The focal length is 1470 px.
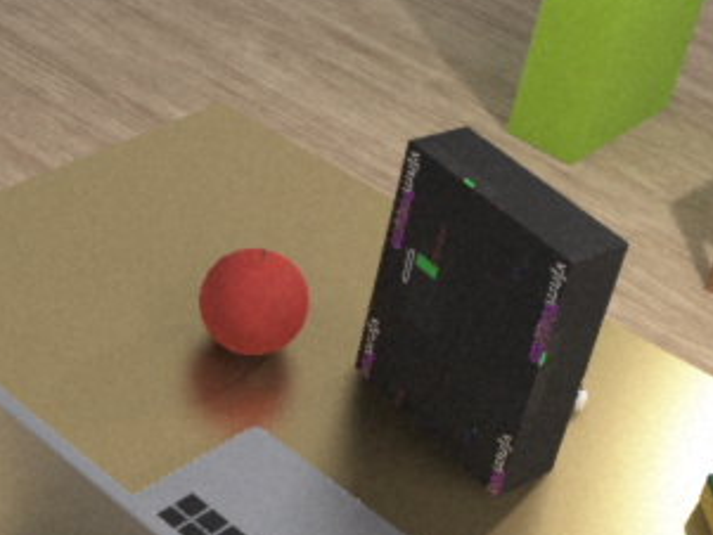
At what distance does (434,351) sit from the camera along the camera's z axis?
3.543 feet

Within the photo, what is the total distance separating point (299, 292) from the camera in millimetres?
1123

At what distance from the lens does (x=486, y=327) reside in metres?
1.029

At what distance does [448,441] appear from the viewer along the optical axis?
1.092m

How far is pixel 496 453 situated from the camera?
41.49 inches

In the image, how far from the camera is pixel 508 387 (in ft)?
3.370
